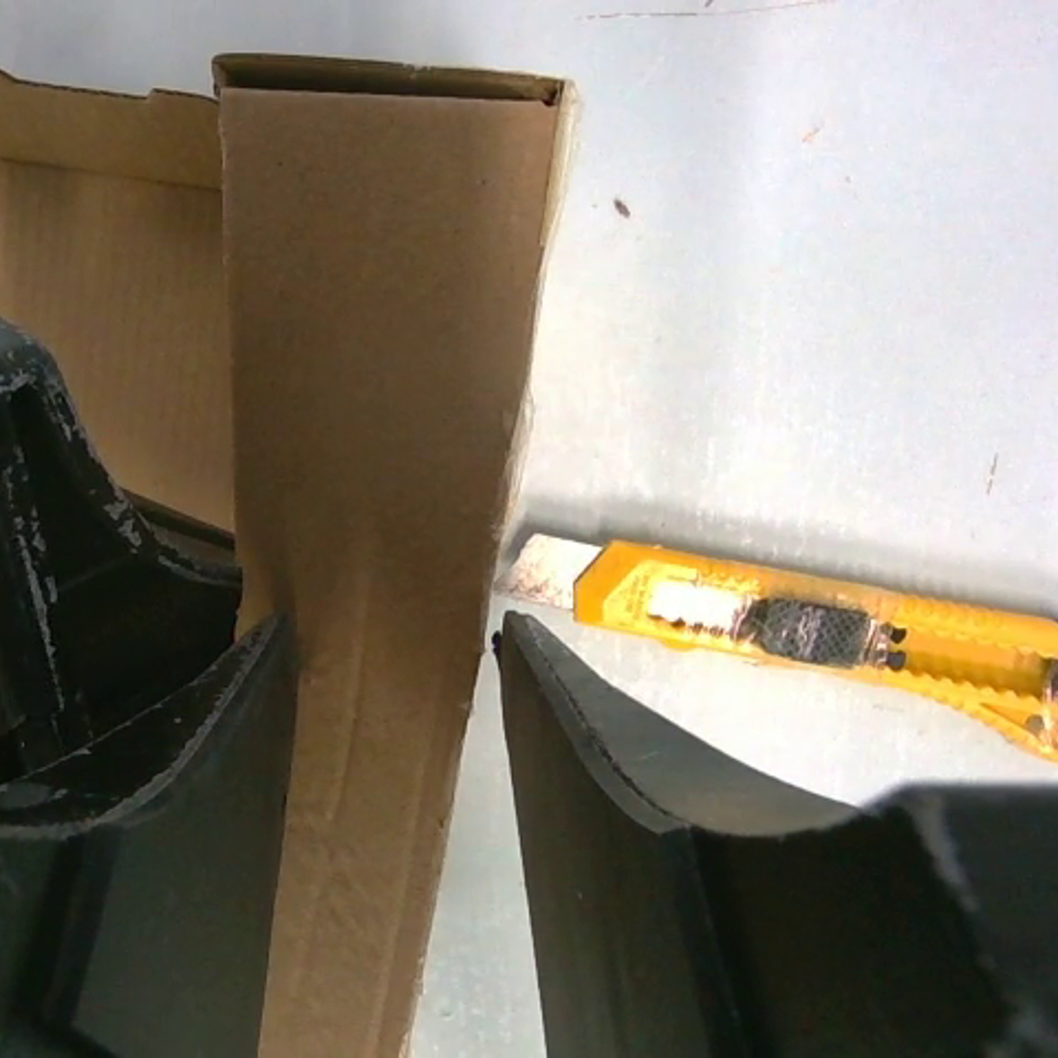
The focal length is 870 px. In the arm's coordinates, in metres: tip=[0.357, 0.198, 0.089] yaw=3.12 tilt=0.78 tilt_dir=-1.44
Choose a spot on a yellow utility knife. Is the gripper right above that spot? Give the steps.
Yellow utility knife: at (816, 624)
Spot straight below the gripper: (399, 632)
Offset right in the image: about 0.088 m
Offset up in the image: about -0.010 m
Image right, in the arm's axes = (cos(yaw), sin(yaw)) = (cos(3.12), sin(3.12)) = (-1.000, 0.022)
Image up, in the arm's axes = (-sin(yaw), cos(yaw)) = (-0.022, -1.000)
Move = offset right * image right + offset up * image up = 0.088 * (-1.000, 0.022) + (-0.010) * (-0.022, -1.000) = (-0.088, 0.012) m
New position = tip + move = (0.357, 0.198) + (-0.088, 0.012) = (0.269, 0.210) m
Distance to move = sqrt((-0.088)^2 + 0.012^2) = 0.089 m
Lined up (within 0.02 m)? 0.089 >= 0.02, so no
